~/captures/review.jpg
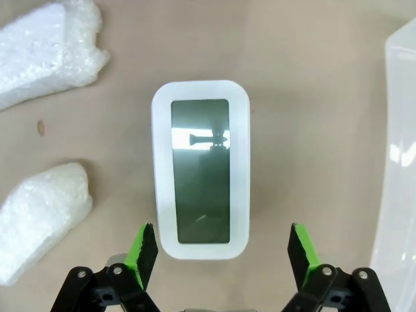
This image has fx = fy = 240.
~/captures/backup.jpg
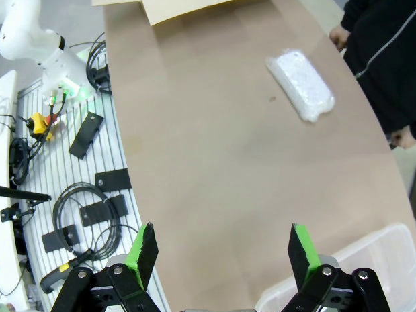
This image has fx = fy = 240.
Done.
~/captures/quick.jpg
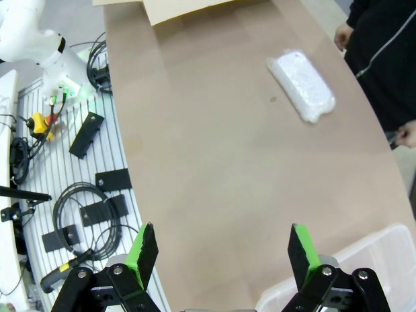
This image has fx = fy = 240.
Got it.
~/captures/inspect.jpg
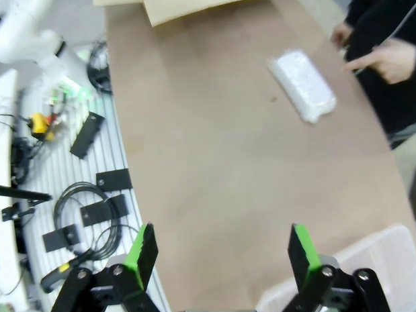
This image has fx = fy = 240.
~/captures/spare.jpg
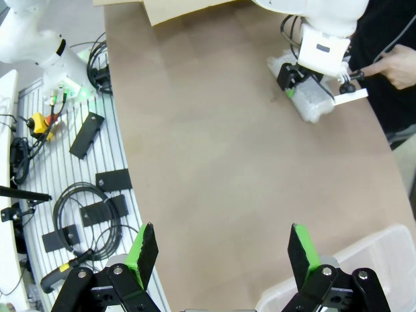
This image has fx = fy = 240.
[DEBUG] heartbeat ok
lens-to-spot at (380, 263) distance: 40.9 centimeters
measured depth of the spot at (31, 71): 161.2 centimeters
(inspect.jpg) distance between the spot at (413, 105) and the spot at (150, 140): 65.0 centimeters
